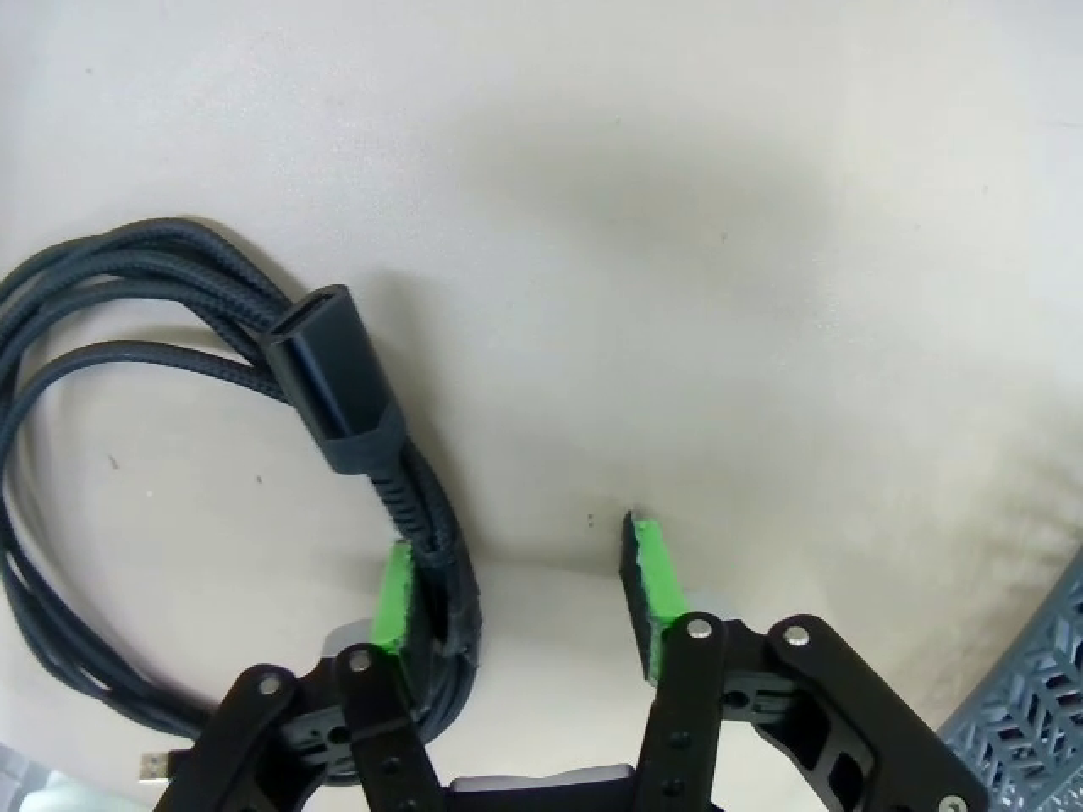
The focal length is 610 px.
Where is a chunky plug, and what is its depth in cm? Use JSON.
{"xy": [340, 383], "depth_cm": 10.0}
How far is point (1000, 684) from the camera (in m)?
0.210
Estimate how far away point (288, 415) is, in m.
0.133
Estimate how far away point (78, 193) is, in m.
0.105
